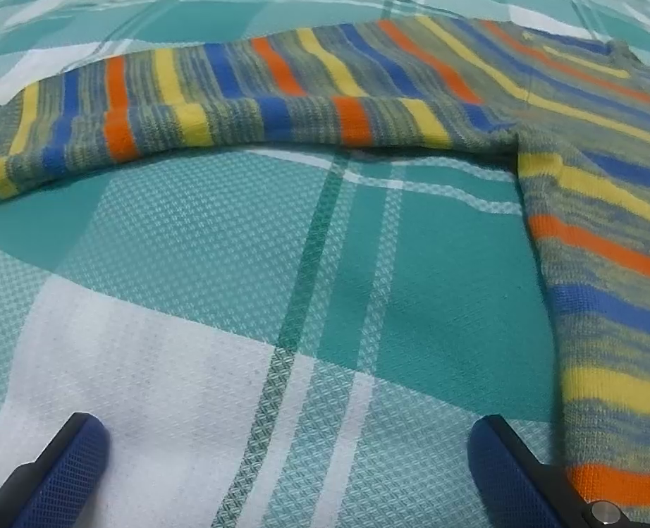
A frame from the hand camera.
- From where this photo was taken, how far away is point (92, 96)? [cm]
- 18.0 centimeters
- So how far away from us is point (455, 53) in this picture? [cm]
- 21.1 centimeters
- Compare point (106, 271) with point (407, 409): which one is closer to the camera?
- Point (407, 409)
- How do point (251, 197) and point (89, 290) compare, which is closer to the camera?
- Point (89, 290)
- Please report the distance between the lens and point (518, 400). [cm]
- 9.6 centimeters
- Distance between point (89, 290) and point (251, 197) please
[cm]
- 5.8 centimeters
